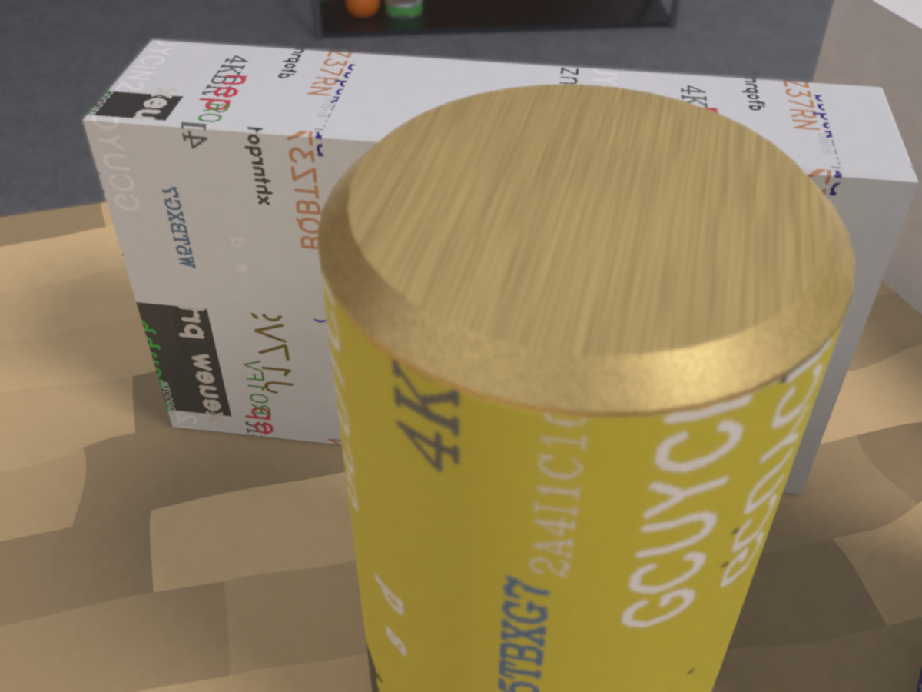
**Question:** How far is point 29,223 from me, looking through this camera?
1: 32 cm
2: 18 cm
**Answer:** 1

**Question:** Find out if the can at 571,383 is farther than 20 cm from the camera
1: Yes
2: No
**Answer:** 2

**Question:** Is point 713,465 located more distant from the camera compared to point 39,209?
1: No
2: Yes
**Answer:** 1

